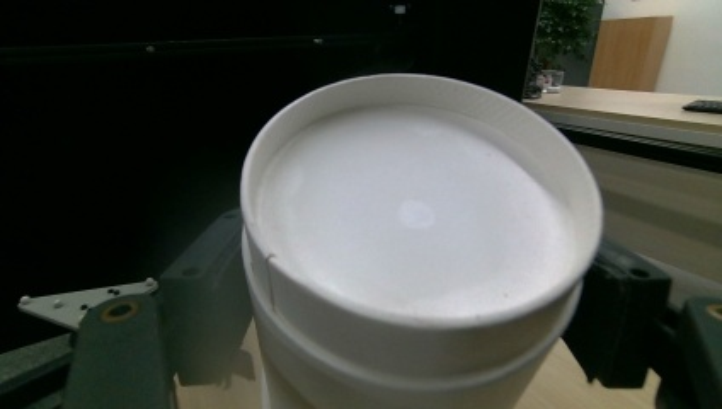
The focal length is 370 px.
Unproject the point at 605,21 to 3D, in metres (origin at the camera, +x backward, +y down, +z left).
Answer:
(-3.372, -1.680, -2.251)

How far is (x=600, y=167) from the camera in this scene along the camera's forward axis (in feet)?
4.479

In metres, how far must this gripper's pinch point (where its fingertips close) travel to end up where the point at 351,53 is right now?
1.295

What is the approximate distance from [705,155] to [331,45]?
105.6 cm

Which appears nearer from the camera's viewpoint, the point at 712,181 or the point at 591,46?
the point at 712,181

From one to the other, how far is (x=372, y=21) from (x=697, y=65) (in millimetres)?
3298

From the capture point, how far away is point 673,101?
1.378m

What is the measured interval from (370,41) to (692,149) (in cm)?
97.6

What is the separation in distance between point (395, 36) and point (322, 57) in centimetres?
30.6

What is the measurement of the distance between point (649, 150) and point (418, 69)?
0.761m

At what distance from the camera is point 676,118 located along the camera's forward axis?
113.8 cm

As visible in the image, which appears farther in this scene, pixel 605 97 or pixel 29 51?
pixel 605 97

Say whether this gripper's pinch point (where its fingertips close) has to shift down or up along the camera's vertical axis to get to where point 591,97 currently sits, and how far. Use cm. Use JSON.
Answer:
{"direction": "up", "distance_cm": 45.2}

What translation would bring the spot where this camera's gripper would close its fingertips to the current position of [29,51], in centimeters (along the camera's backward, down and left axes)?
(-77.0, -37.1, 80.1)

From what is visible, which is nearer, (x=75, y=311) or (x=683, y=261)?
(x=75, y=311)

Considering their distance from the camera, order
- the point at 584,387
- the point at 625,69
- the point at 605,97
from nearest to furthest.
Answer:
the point at 584,387, the point at 605,97, the point at 625,69

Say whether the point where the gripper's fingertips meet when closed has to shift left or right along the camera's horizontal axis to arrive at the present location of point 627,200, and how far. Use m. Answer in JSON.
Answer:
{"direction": "right", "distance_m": 0.944}

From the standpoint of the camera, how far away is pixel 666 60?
321.5cm

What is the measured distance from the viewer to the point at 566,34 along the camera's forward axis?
3.437 meters

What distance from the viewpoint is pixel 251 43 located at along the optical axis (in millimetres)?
1117

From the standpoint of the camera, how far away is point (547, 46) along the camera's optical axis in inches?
136.12

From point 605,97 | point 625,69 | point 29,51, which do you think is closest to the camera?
point 29,51

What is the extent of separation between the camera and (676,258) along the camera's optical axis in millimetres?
1223

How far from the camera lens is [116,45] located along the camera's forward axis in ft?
3.147

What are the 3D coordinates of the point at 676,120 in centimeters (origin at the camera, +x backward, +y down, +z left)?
(-112.5, -25.7, -97.0)

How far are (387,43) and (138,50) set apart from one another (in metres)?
0.800

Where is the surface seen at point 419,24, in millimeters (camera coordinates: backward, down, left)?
(-1309, -637, -211)
